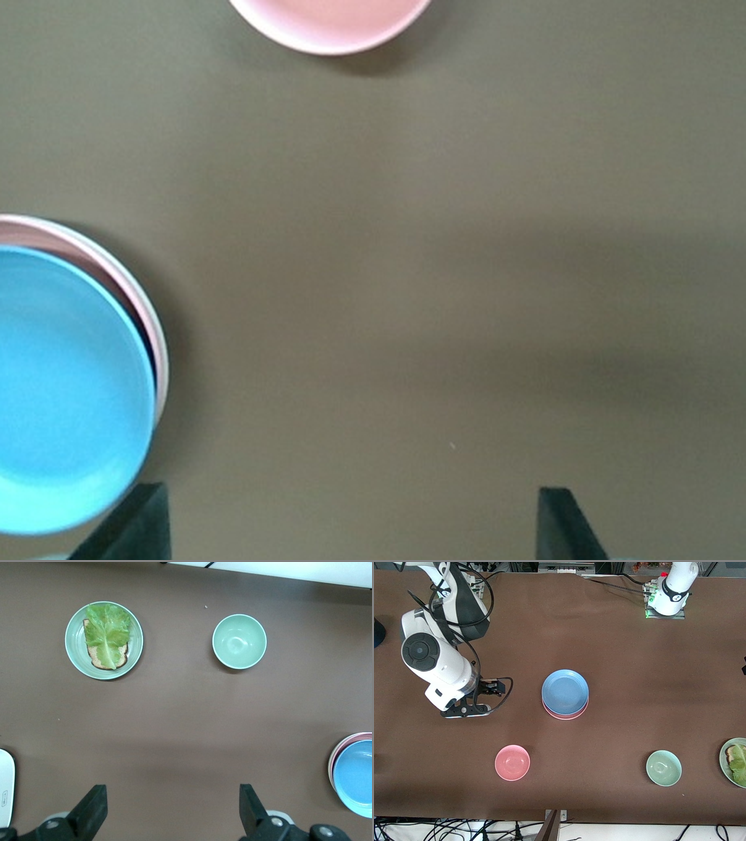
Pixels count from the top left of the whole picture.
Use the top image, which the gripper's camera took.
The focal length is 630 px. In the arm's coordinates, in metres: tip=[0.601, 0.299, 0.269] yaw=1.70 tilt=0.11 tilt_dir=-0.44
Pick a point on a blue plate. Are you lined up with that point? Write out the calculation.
Blue plate: pixel (17, 387)
Spot straight below the gripper: (405, 278)
Error right in the picture ≈ -0.273 m
Error up in the picture ≈ -0.073 m
Picture right, in the arm's axes = (cos(yaw), sin(yaw)) = (cos(1.70), sin(1.70)) = (-0.129, 0.992)
Picture up, in the arm's axes = (-sin(yaw), cos(yaw)) = (-0.992, -0.129)
Move = error right × picture right + error up × picture up = -0.273 × (-0.129, 0.992) + (-0.073) × (-0.992, -0.129) = (0.108, -0.261) m
Goal = tip + move = (0.601, 0.299) + (0.108, -0.261) = (0.709, 0.038) m
Distance to move = √(0.108² + (-0.261)²) = 0.282 m
Lined up (within 0.02 m)? 0.282 ≥ 0.02, so no
